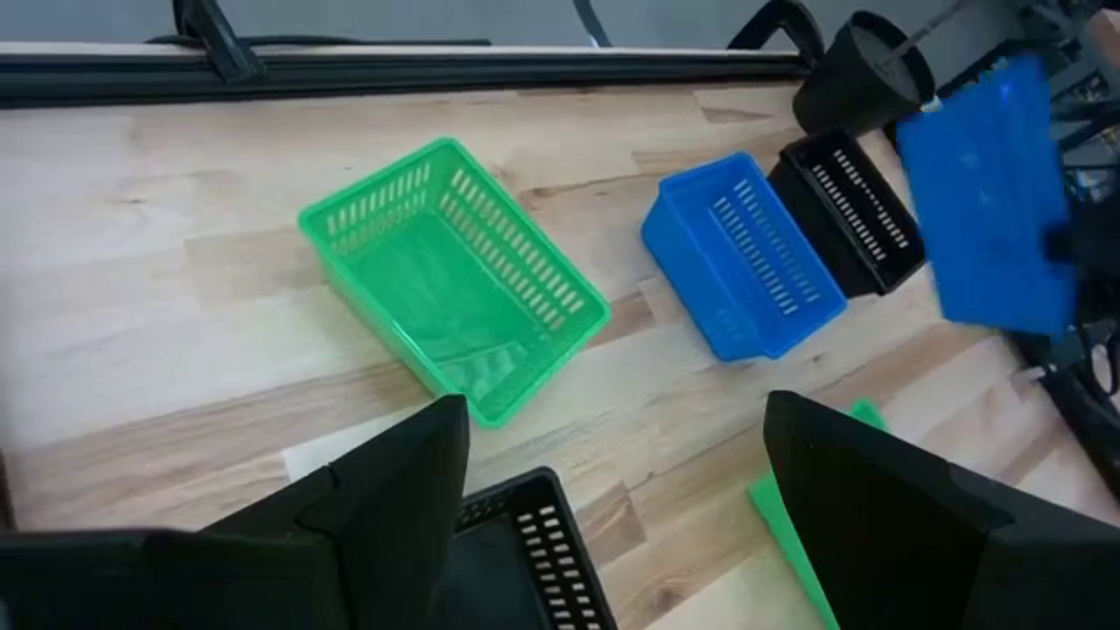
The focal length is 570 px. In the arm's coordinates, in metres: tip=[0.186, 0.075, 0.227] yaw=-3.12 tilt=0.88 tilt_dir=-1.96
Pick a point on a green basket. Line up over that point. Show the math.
Green basket: at (445, 265)
Where the gripper would land: (390, 524)
Gap right in the image ~ 0.015 m
Gap up in the image ~ 0.164 m
Image right, in the arm's axes = (cos(yaw), sin(yaw)) = (cos(-3.12), sin(-3.12)) = (-1.000, -0.022)
Image up, in the arm's axes = (-sin(yaw), cos(yaw)) = (0.022, -1.000)
Move = gap right * image right + gap up * image up = 0.015 * (-1.000, -0.022) + 0.164 * (0.022, -1.000) = (-0.011, -0.164) m
Target = tip + move = (0.186, 0.075) + (-0.011, -0.164) = (0.175, -0.089) m
Length of the move = sqrt((-0.011)**2 + (-0.164)**2) = 0.164 m
Already lined up (within 0.02 m)? 0.164 >= 0.02, so no
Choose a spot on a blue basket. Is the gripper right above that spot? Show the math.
Blue basket: at (744, 270)
Where the gripper would land: (390, 524)
Gap right in the image ~ 0.274 m
Gap up in the image ~ 0.222 m
Image right, in the arm's axes = (cos(yaw), sin(yaw)) = (cos(-3.12), sin(-3.12)) = (-1.000, -0.022)
Image up, in the arm's axes = (-sin(yaw), cos(yaw)) = (0.022, -1.000)
Move = gap right * image right + gap up * image up = 0.274 * (-1.000, -0.022) + 0.222 * (0.022, -1.000) = (-0.269, -0.228) m
Target = tip + move = (0.186, 0.075) + (-0.269, -0.228) = (-0.083, -0.153) m
Length of the move = sqrt((-0.269)**2 + (-0.228)**2) = 0.353 m
Lined up (within 0.02 m)? 0.353 >= 0.02, so no
